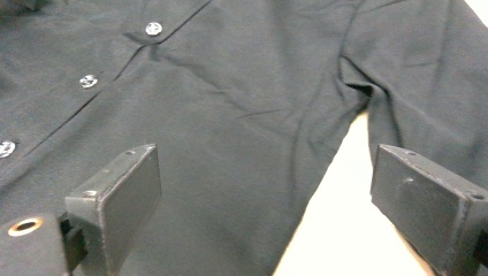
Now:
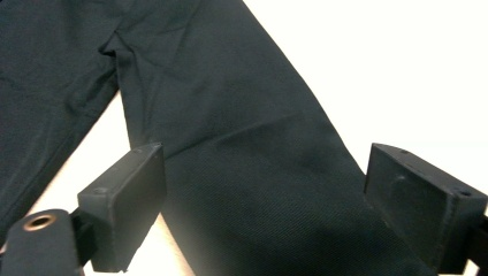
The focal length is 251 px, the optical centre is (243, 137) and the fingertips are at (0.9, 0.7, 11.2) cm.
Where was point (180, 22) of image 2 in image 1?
[425, 55]
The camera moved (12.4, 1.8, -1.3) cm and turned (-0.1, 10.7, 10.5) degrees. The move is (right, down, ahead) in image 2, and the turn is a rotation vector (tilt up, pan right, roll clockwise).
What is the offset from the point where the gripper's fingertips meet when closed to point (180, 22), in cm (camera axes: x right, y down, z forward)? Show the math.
Same point in image 1: (425, 55)
Lens distortion: small
Corrected for the turn = (425, 55) rotated by (0.1, -10.7, -10.5) degrees = (346, 38)
Shift in x = 346 − 180 = 166 px
Pixels from centre = 346 − 243 = 103 px
Depth = (focal length × move right − pixels from centre × move ahead) ÷ shift = (251 × 12.4 − 103 × (-1.3)) ÷ 166 = (3112.4 − (-133.9)) ÷ 166 = 3246.3 ÷ 166 = 19.6 cm
Right of the camera = (x − centre x) × depth ÷ focal length = (180 − 243) × 19.6 ÷ 251 = -4.9 cm
Down from the camera = (y − centre y) × depth ÷ focal length = (22 − 137) × 19.6 ÷ 251 = -9.0 cm
From the fingertips = (right, down, depth) − fingertips = (-4.9, -9.0, 19.6) − (0.9, 0.7, 11.2) = (-5.8, -9.7, 8.4) cm
Is that point where the fingertips would close? no
